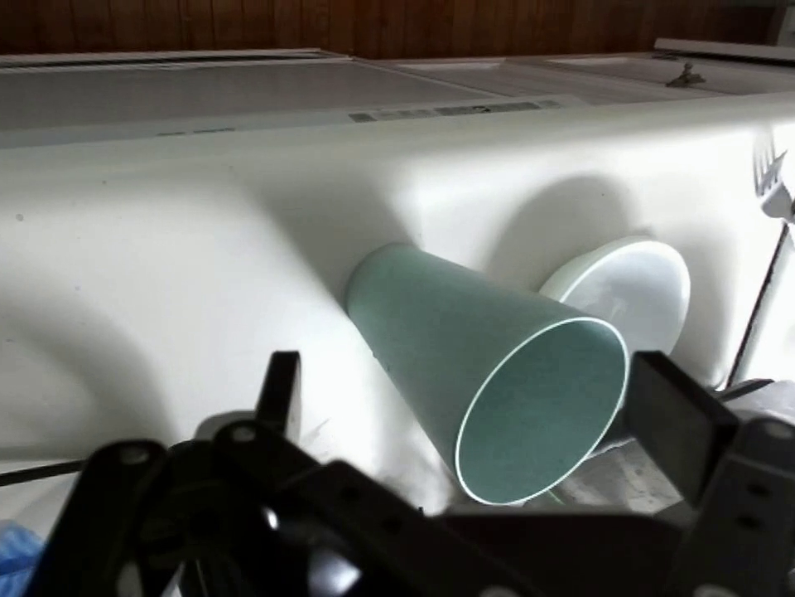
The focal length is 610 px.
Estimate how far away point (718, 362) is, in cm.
56.6
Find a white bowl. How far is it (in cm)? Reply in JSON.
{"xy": [621, 283], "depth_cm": 41.4}
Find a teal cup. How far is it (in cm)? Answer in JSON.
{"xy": [507, 407], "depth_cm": 28.3}
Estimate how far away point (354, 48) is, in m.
1.27
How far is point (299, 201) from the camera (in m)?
0.30
